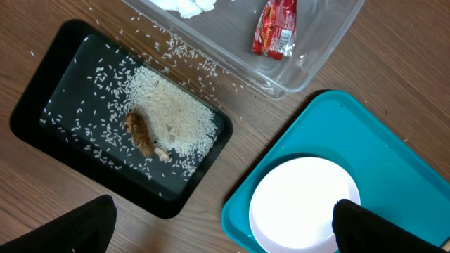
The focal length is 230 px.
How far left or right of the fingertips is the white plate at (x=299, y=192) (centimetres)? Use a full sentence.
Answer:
Relative to the jaws, the side-to-side position of the white plate at (x=299, y=192) is 12.3 centimetres to the right.
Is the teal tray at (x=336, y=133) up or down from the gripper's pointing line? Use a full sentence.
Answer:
In the end effector's frame, the vertical direction toward the teal tray at (x=336, y=133) is down.
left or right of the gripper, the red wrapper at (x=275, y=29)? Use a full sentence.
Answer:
Relative to the end effector, the red wrapper at (x=275, y=29) falls on the right.
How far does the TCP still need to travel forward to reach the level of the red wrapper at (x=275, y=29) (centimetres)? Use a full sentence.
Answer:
The remaining forward travel before the fingers are even with the red wrapper at (x=275, y=29) is 27.9 centimetres.
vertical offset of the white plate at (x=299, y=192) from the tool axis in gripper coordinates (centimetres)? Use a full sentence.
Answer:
The gripper's vertical error to the white plate at (x=299, y=192), expressed in its own frame, is 19.7 centimetres down.
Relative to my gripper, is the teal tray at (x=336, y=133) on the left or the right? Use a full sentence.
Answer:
With respect to the fingers, the teal tray at (x=336, y=133) is located on the right.
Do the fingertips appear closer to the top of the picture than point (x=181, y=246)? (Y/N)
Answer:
Y.
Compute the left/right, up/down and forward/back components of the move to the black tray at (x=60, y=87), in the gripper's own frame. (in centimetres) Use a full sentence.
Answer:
In the gripper's frame, the offset from the fingertips to the black tray at (x=60, y=87) is 25.0 centimetres to the left, 2.3 centimetres down and 26.0 centimetres forward.
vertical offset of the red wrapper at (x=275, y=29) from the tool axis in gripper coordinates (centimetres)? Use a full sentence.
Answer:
The TCP, moving up or down in the gripper's own frame to center on the red wrapper at (x=275, y=29), needs to go 5.6 centimetres up.
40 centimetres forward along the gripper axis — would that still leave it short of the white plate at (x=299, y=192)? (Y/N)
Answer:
N
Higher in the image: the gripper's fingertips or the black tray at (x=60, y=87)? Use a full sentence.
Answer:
The black tray at (x=60, y=87) is higher in the image.
